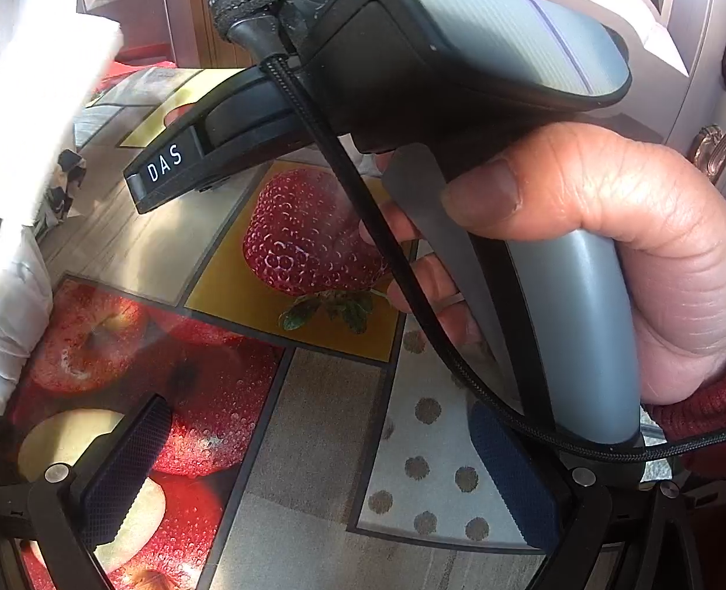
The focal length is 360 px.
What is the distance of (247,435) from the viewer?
10.9 centimetres

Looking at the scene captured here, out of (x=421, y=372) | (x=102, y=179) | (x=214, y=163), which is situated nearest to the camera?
(x=214, y=163)

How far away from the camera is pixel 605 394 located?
0.069 m

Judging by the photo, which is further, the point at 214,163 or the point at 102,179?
the point at 102,179

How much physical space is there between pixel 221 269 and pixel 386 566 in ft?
0.427

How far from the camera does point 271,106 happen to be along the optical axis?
68 mm

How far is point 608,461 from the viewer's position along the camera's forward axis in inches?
2.63

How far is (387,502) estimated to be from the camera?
0.101 metres

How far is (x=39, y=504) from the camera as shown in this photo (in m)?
0.043

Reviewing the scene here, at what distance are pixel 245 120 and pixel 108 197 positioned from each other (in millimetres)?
156

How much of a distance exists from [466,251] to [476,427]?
58mm

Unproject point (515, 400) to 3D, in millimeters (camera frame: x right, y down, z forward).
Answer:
(42, 28, 89)

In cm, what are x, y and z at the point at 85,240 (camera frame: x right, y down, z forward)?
(-14.5, -3.0, 14.7)

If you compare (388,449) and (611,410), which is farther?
(388,449)

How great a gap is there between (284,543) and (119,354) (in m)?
0.093

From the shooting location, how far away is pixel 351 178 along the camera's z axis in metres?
0.066

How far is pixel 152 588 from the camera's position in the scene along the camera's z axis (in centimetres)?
7.1
